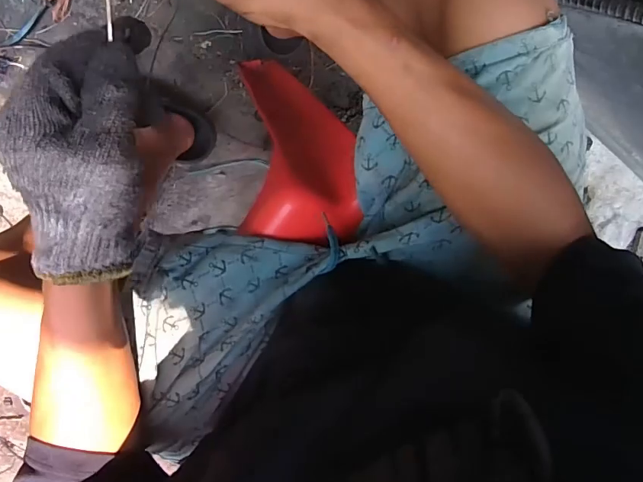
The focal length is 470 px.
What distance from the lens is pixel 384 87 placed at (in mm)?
250

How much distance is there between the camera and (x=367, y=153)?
0.381 m

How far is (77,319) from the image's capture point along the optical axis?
0.246 meters

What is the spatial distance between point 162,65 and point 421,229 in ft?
1.663

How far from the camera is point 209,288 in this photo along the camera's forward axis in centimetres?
37.0

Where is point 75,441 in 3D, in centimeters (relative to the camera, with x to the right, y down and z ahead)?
(-15.9, 14.3, 26.7)

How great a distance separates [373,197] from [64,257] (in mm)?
251

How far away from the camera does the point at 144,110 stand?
0.224 m

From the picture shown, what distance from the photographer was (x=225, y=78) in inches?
27.61

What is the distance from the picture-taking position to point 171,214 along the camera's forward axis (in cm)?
79.7

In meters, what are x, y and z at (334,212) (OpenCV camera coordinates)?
(0.011, -0.024, 0.408)

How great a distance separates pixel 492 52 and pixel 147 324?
12.45 inches

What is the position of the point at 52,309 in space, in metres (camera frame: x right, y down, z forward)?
(-0.154, 0.044, 0.240)

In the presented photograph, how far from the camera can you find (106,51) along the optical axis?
20.1 cm

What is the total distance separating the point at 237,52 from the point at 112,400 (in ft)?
1.920

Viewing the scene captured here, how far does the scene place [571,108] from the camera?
0.305 metres

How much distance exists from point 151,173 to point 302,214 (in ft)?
0.923

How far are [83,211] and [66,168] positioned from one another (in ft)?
0.080
